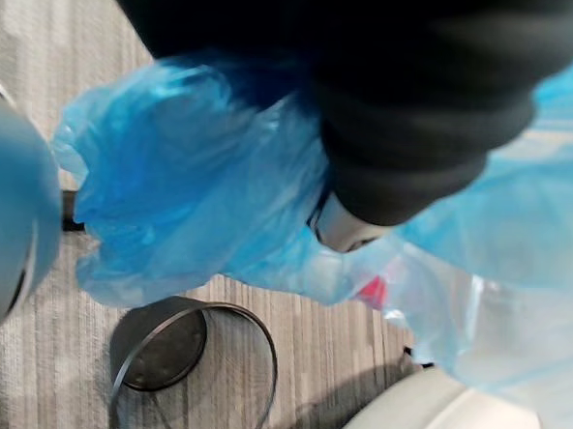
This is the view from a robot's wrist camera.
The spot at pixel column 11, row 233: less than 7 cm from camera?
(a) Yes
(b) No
b
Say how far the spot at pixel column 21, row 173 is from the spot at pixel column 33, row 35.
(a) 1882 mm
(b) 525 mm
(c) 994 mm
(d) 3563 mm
b
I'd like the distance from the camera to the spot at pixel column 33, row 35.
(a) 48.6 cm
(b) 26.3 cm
a
